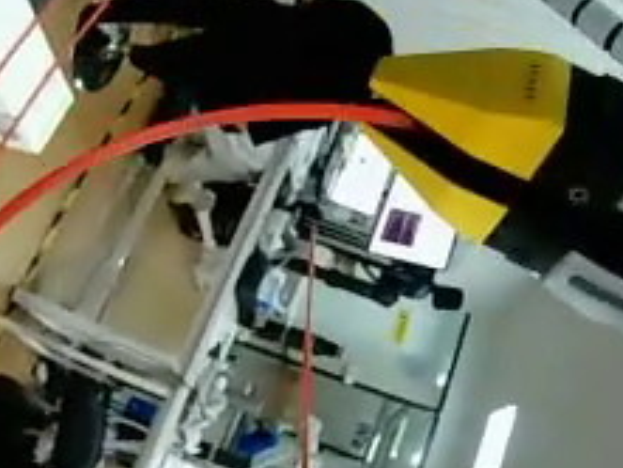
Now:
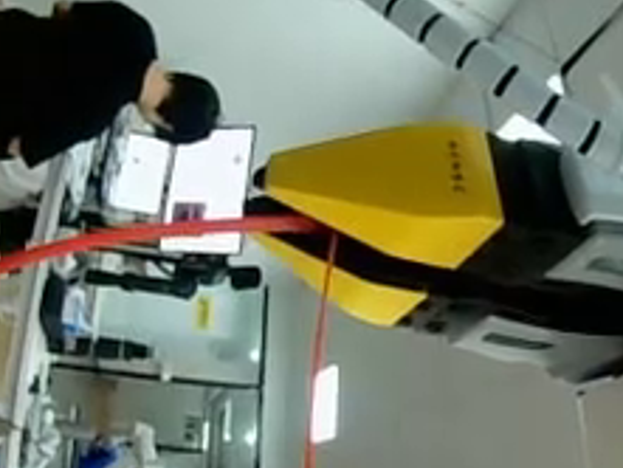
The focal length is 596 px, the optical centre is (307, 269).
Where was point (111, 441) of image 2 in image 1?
[277, 426]
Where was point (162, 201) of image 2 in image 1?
[379, 205]
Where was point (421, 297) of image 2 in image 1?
[503, 211]
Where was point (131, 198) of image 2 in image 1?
[349, 196]
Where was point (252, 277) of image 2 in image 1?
[454, 299]
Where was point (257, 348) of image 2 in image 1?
[445, 373]
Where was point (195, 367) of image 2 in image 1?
[380, 378]
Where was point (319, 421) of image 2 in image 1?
[485, 457]
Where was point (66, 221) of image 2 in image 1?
[281, 204]
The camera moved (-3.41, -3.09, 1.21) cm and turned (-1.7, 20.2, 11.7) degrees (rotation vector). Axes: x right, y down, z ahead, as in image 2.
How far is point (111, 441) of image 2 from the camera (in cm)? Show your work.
In image 1: (277, 426)
Lens distortion: too large to triangulate
Depth ≈ 334.3 cm
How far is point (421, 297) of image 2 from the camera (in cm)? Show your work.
In image 1: (503, 211)
Lens distortion: too large to triangulate
Depth ≈ 14.4 cm
